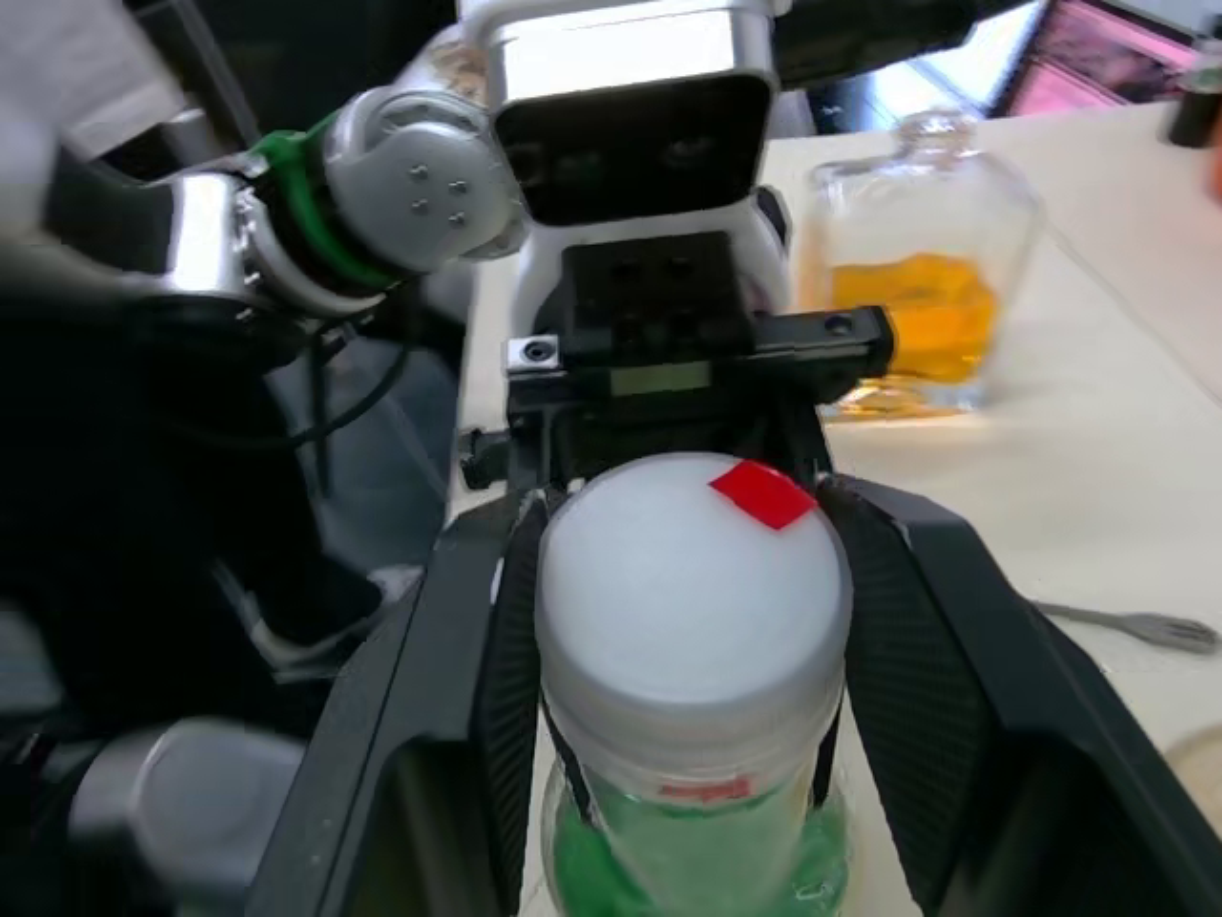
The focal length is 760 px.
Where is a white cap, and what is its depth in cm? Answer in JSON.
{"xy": [694, 619], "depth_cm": 8.0}
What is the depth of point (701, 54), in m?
0.101
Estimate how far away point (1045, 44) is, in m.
0.939
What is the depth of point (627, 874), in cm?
11.5
